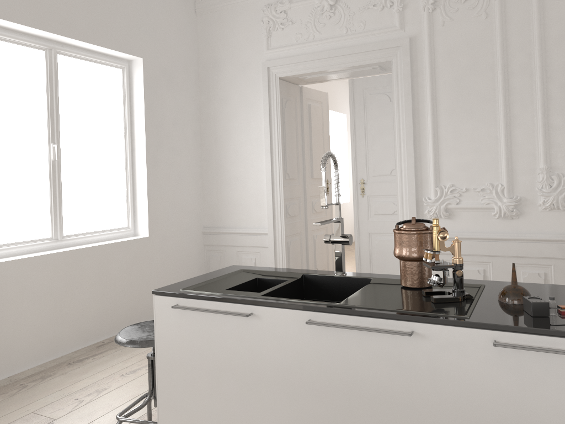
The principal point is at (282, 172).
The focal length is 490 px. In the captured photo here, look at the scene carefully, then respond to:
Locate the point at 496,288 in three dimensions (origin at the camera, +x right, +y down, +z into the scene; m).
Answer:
(0.84, 0.45, 1.91)

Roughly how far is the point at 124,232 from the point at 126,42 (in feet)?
6.02

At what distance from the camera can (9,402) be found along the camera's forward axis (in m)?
3.07

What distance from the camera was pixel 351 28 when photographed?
4759 mm

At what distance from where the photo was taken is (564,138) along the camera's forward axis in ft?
12.9

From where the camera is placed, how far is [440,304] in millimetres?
1714

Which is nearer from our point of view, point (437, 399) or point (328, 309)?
point (437, 399)

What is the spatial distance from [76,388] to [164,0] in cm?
378

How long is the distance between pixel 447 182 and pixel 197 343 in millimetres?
3033

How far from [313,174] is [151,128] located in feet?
6.38

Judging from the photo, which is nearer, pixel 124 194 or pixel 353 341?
pixel 353 341

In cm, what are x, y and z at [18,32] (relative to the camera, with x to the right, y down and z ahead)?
(-211, -112, 389)

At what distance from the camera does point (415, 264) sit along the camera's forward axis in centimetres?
197

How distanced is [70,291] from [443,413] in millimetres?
3348

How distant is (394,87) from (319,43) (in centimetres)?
90

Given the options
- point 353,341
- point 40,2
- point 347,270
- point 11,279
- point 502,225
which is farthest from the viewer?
point 347,270

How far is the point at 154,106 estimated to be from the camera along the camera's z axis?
497cm

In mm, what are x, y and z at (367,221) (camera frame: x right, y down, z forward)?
(917, 527, 5282)

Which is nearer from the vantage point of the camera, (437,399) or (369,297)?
(437,399)

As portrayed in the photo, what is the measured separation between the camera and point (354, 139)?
5.33 meters

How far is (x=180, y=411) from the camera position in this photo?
80.3 inches

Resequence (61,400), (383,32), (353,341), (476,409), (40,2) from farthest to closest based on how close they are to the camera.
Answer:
(383,32) > (40,2) > (61,400) > (353,341) > (476,409)

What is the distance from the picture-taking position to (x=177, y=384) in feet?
6.71
